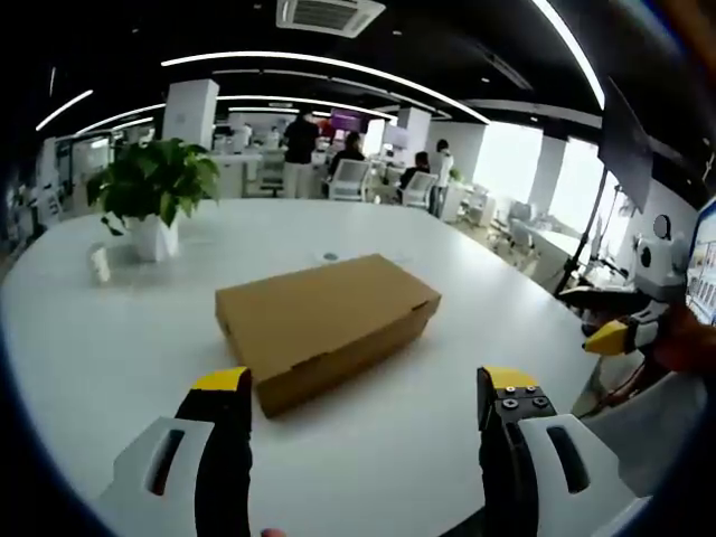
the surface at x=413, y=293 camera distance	34.8 centimetres
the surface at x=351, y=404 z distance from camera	26.6 centimetres
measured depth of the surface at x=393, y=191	369.1 centimetres
